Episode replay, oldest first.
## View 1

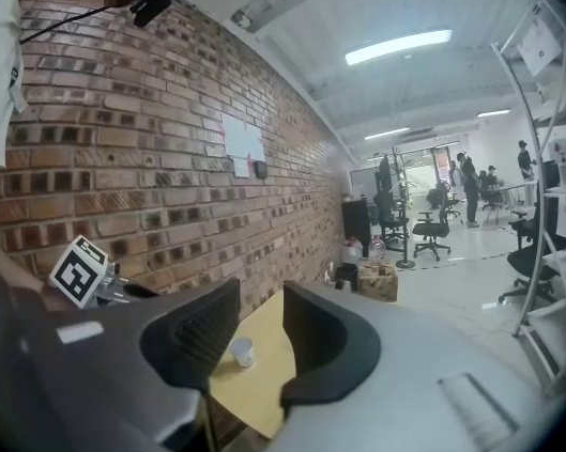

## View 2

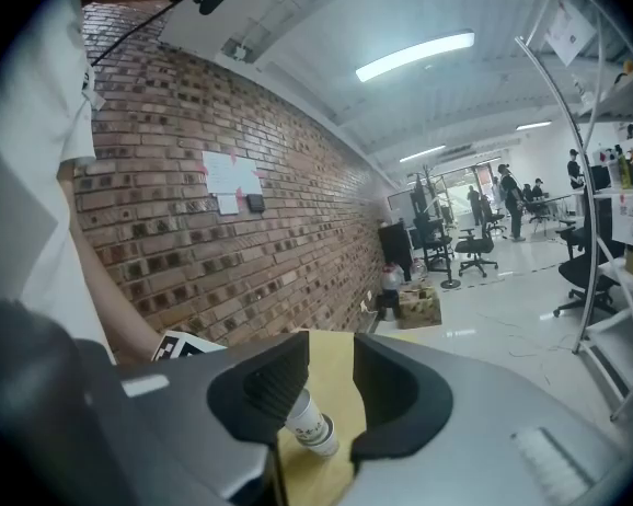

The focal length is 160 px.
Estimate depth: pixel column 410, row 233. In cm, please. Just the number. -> 314.9
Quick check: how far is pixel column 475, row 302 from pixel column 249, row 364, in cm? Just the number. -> 220.4
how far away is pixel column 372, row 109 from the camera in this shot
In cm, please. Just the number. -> 183.5
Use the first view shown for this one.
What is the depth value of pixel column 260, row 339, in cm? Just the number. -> 55.4
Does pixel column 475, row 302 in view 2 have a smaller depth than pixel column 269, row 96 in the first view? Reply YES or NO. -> NO
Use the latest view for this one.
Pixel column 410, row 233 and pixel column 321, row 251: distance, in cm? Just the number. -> 280.3
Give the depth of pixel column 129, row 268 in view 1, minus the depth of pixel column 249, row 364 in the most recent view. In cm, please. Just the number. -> 25.3
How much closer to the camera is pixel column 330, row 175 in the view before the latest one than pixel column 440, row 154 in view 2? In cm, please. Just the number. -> 127.6
